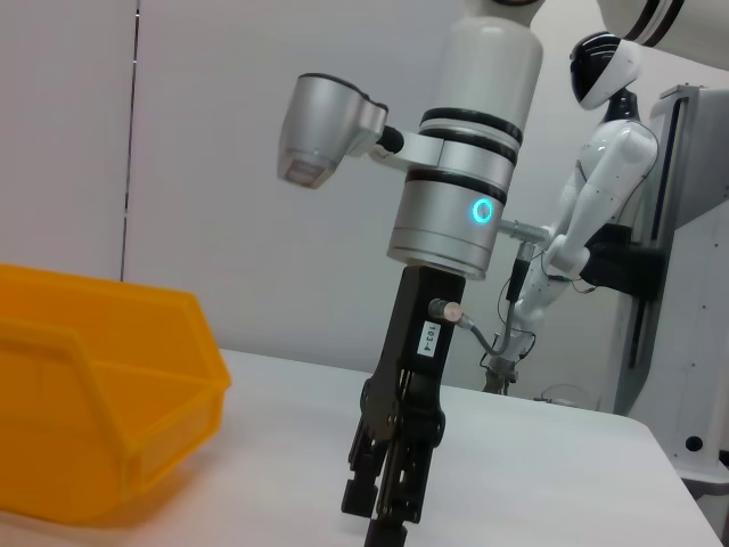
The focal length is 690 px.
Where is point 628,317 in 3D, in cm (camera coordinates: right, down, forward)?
(74.1, 11.1, 191.0)

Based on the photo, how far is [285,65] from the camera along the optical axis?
2.548 ft

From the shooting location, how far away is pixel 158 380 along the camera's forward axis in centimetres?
50.0

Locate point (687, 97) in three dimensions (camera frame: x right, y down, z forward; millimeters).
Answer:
(837, -455, 1776)

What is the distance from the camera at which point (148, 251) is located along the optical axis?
82.6 cm

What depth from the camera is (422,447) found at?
0.38 metres

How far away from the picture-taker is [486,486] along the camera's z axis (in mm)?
526

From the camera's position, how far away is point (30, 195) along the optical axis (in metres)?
0.82

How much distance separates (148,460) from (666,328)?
170.0 cm

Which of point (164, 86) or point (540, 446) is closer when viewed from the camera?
point (540, 446)

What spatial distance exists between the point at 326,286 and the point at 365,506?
400mm

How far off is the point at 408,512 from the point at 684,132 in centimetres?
169.9

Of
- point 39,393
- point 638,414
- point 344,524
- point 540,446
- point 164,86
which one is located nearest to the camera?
point 39,393

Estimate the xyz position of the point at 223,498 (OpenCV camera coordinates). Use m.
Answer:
(-0.087, 0.146, 0.458)

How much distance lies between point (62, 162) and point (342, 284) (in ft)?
1.16

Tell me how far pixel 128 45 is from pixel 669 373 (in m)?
1.58

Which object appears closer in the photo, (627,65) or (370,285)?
(370,285)

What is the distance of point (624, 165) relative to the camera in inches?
66.53

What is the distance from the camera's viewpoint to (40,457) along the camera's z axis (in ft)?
1.29

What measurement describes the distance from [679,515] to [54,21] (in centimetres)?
78.2

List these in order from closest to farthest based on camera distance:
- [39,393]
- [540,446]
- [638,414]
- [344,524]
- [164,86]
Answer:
[39,393], [344,524], [540,446], [164,86], [638,414]

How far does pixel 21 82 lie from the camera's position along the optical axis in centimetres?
79.8

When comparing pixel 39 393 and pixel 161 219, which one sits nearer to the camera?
pixel 39 393
